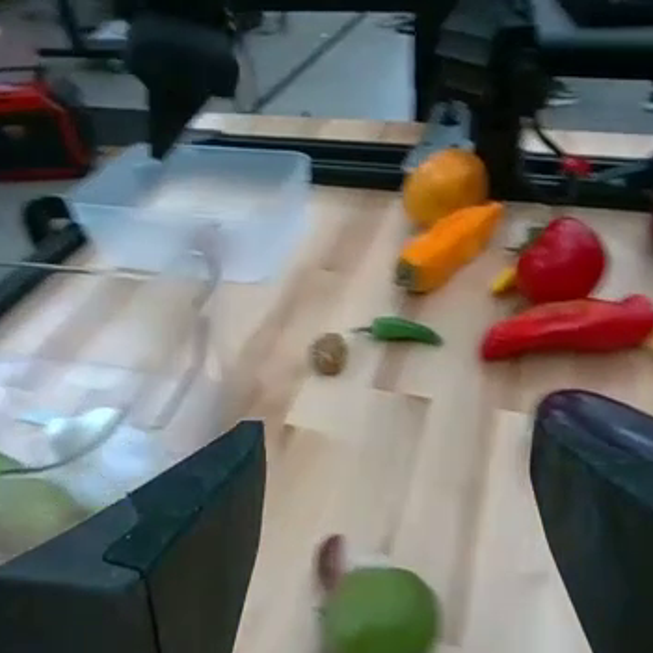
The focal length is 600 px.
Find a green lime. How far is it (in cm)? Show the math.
Location: (384, 603)
Edges: (322, 618), (439, 618)
Size in the image = 439 - 322 = 117 px
True size: about 5.1 cm
Distance = focal length * true size / size in the image = 600 * 5.1 / 117 = 26.2 cm
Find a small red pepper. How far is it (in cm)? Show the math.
Location: (586, 326)
Edges: (567, 301), (570, 349)
Size in the image = sqrt((570 - 567)^2 + (349 - 301)^2) = 48 px
True size: about 3.3 cm
Distance = focal length * true size / size in the image = 600 * 3.3 / 48 = 41.2 cm
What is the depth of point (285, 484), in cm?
35.6
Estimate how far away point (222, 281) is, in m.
0.522
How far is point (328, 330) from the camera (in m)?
0.460
